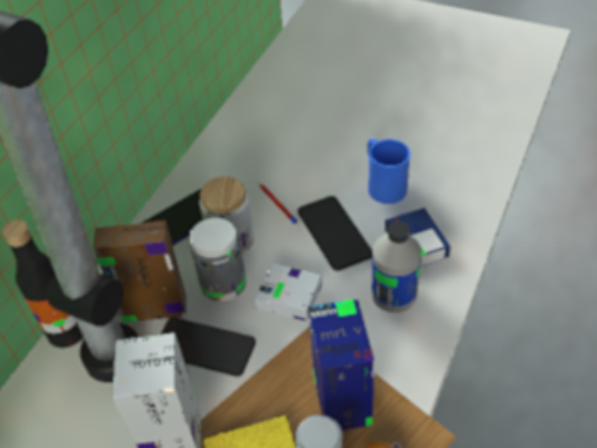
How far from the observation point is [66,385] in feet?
3.500

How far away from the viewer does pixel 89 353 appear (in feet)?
3.475

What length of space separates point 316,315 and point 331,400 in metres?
0.109

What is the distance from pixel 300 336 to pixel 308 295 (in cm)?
6.4

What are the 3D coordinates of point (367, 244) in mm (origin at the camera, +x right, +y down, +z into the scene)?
(110, 34, 1201)

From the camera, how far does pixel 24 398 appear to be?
1.056 metres

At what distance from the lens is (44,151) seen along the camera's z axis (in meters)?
0.790

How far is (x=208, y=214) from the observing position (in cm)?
114.3

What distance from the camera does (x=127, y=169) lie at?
4.693 ft

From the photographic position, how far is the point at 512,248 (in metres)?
2.016

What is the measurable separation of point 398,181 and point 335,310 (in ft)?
1.227

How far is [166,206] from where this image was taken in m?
1.295

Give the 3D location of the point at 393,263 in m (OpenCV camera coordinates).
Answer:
(0.133, 0.055, 1.042)

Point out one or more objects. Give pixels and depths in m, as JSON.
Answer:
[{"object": "box", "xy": [288, 291], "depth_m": 1.123}, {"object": "bottle", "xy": [395, 269], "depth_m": 1.044}]
